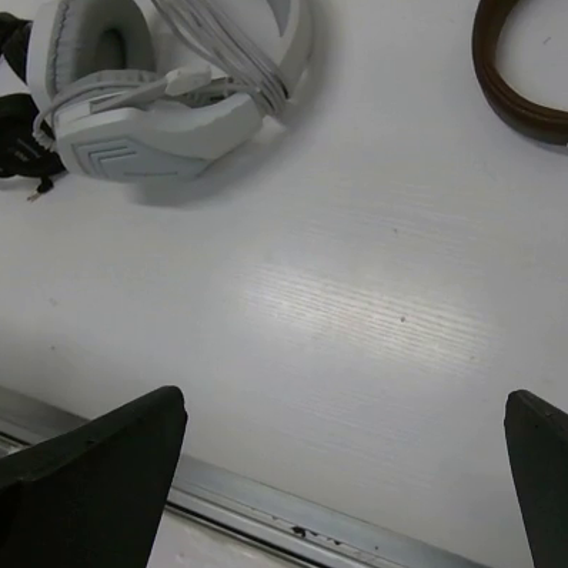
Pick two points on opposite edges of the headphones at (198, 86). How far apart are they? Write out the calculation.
True size ≈ 19.2 cm
Endpoints: (29, 86), (296, 86)
Size in the image = 296 − 29 = 267 px
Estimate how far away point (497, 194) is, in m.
0.37
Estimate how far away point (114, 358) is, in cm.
45.0
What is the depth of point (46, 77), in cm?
39.1
